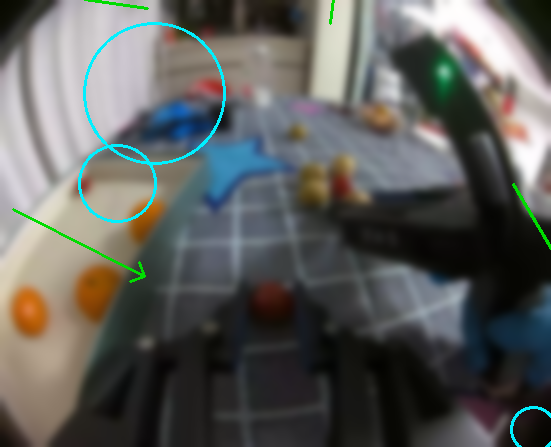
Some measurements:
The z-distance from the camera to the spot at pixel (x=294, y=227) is 6.6in.
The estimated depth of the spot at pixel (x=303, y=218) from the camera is 6.9in.
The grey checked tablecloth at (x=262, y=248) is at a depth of 6.0in.
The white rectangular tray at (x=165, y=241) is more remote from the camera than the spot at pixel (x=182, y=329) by 0.9in.
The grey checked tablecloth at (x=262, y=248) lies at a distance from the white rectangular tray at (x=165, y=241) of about 2.7in.
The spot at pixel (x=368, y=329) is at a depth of 4.4in.
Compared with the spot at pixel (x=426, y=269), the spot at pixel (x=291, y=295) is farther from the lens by 1.9in.
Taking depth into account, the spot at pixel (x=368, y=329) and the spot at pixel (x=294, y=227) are 3.7in apart.
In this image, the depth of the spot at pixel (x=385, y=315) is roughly 4.7in.
